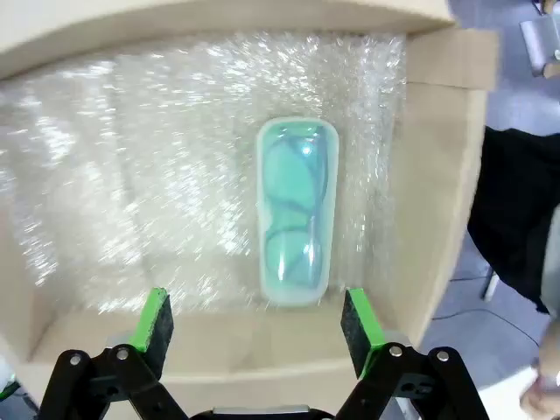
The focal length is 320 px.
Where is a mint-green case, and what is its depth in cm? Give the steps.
Pixel: (296, 210)
Edges: (257, 212), (334, 212)
Span in pixels = 334 - 257 = 77 px
Real span ≈ 5.9 cm
Distance from the camera = focal length × real span / span in pixels = 320 × 5.9 / 77 = 24.5 cm
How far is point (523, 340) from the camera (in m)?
2.024
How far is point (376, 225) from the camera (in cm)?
26.1
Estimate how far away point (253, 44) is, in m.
0.202
